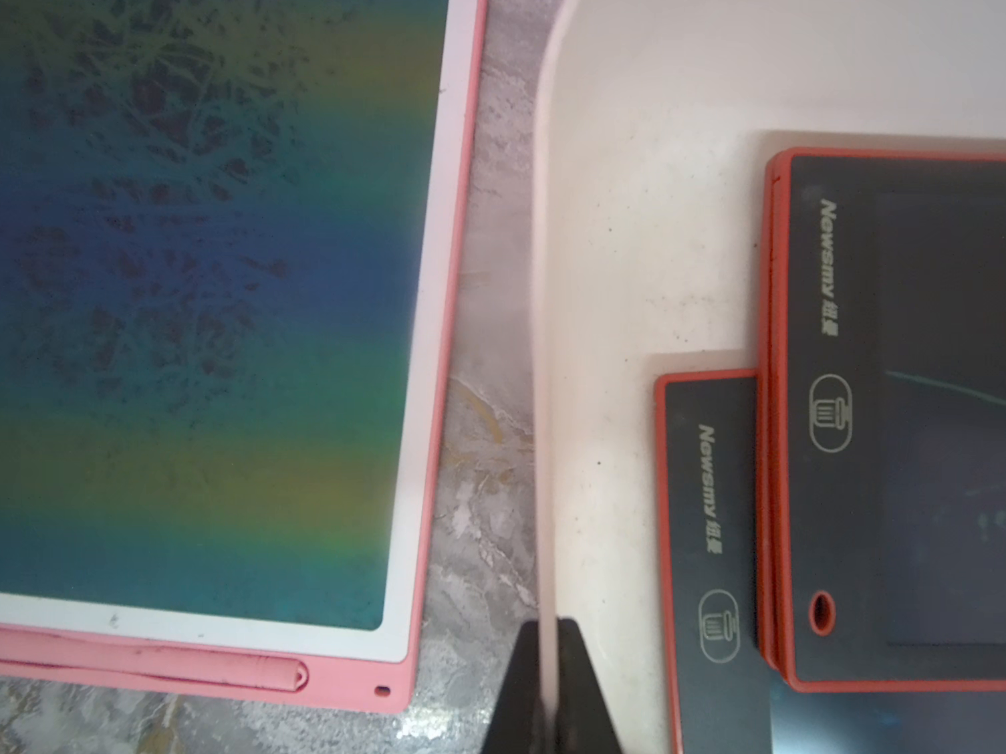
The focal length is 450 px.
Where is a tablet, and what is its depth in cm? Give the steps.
Location: (976, 427)
Endpoints: (977, 156), (977, 688)
Span in the image = 688 - 156 = 532 px
Physical span ~ 14.8 cm
Depth = focal length * physical span / span in the image = 450 * 14.8 / 532 = 12.5 cm
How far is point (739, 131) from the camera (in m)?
0.146
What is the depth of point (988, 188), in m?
0.137
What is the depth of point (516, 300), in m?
0.147
